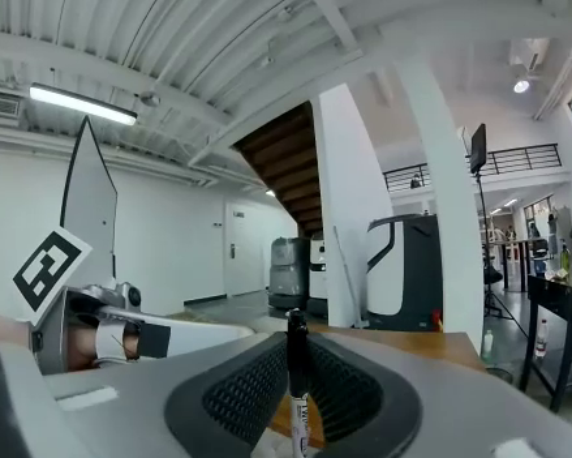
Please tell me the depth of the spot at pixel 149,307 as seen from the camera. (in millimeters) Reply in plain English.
The distance from the camera to the spot at pixel 149,307 is 2630 mm.
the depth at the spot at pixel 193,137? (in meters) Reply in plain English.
In camera coordinates, the spot at pixel 193,137 has a depth of 2.59 m.
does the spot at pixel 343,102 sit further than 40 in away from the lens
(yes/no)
Yes.
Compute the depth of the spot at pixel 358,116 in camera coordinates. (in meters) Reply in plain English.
In camera coordinates, the spot at pixel 358,116 has a depth of 2.89 m.
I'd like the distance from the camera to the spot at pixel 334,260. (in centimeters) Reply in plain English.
Measured from the camera, the spot at pixel 334,260 is 150 cm away.
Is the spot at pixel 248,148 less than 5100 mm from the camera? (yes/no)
Yes.
